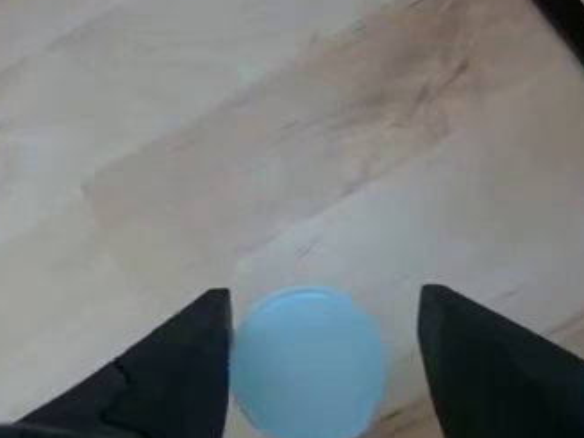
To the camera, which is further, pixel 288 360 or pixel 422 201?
pixel 422 201

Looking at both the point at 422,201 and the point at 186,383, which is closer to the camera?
the point at 186,383

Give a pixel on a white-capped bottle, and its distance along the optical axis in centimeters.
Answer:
(308, 367), 9.3 centimeters

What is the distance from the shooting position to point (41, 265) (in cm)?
16.2

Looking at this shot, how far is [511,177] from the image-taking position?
16.3 cm

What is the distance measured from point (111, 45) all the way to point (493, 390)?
0.485 feet

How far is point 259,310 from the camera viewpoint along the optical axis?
0.315ft

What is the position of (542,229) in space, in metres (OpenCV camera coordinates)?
(0.068, 0.003, 0.160)

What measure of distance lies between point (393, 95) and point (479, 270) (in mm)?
55

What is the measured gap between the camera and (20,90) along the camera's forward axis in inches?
6.80

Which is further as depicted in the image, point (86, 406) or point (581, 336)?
point (581, 336)

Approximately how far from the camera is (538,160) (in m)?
0.164

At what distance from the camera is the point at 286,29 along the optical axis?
0.174m

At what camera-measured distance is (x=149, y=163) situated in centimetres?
16.7

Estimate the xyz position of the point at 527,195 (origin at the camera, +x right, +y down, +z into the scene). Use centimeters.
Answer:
(6.5, -0.6, 16.2)

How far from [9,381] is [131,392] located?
0.112 meters

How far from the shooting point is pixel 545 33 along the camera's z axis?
0.171 metres
